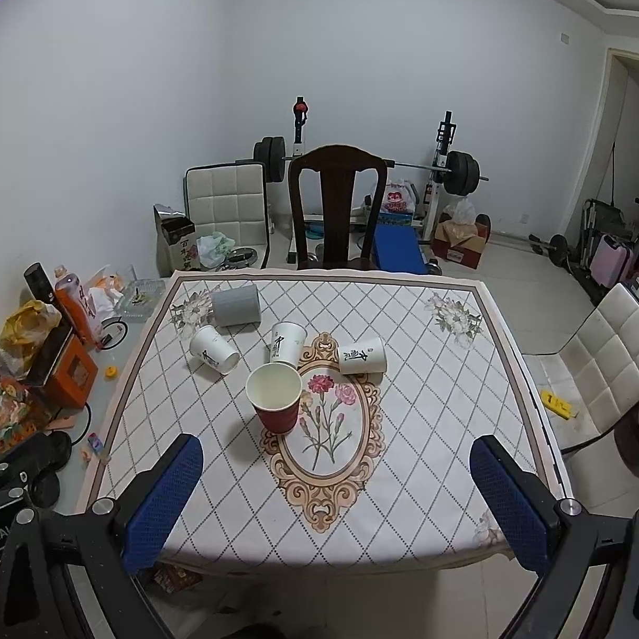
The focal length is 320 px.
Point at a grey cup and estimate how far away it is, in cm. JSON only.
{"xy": [236, 305], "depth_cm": 67.8}
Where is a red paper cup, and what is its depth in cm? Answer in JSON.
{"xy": [276, 400], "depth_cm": 49.2}
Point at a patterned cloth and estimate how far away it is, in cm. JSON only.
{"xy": [416, 460], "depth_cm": 52.8}
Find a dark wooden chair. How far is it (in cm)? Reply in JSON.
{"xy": [335, 204], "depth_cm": 133.3}
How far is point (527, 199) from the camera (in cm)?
235.3
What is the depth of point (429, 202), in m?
2.218
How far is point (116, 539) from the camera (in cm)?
6.0
